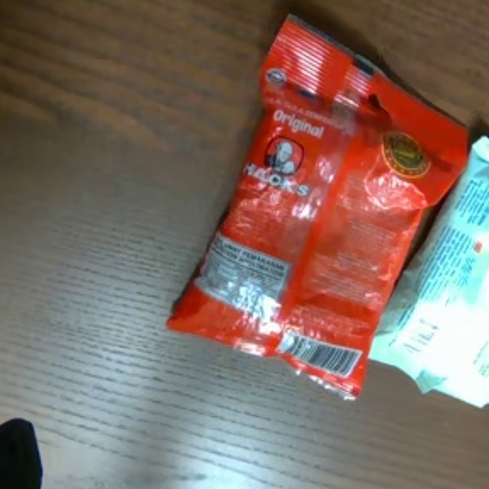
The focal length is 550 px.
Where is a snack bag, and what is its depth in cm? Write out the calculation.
Pixel: (357, 153)
Endpoints: (271, 354), (380, 72)
Size in pixels = sqrt((380 - 271)**2 + (354 - 72)**2) = 302 px
True size ~ 15.0 cm
Distance from the camera = focal length * true size / size in pixels = 550 * 15.0 / 302 = 27.3 cm
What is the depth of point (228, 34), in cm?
27.4
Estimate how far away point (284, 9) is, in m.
0.27
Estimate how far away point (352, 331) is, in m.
0.28
